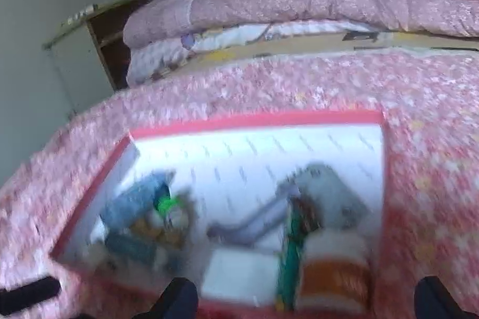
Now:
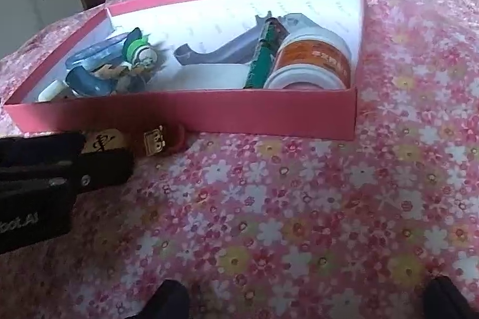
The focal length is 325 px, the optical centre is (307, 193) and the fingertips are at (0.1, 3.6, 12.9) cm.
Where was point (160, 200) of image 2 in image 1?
out of view
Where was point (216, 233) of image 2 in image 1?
out of view
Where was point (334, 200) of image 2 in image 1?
out of view
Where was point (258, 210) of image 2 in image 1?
out of view
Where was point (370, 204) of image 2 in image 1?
out of view
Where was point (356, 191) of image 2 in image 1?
out of view
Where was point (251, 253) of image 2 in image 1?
out of view
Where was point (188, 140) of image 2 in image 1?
out of view
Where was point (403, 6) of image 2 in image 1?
[426, 132]
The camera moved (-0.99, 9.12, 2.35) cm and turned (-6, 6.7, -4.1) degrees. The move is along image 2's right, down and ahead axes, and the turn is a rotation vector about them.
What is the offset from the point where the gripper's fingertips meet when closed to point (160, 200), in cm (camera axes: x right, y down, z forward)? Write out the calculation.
In image 1: out of view, so can't triangulate
Depth ≈ 14.7 cm
Right of the camera ≈ -7.2 cm
Down from the camera ≈ 0.3 cm
From the fingertips = (right, down, depth) - fingertips = (-7.2, 0.3, 14.7) - (0.1, 3.6, 12.9) = (-7.3, -3.3, 1.8) cm
Between the fingers? no
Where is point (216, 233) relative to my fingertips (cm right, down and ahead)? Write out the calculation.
In image 1: out of view, so can't triangulate
Depth ≈ 13.6 cm
Right of the camera = (x - centre x) * depth / focal length = (216 - 307) * 13.6 / 325 = -3.8 cm
Down from the camera = (y - centre y) * depth / focal length = (233 - 193) * 13.6 / 325 = 1.7 cm
From the fingertips = (right, down, depth) - fingertips = (-3.8, 1.7, 13.6) - (0.1, 3.6, 12.9) = (-3.9, -1.9, 0.7) cm
Between the fingers? maybe
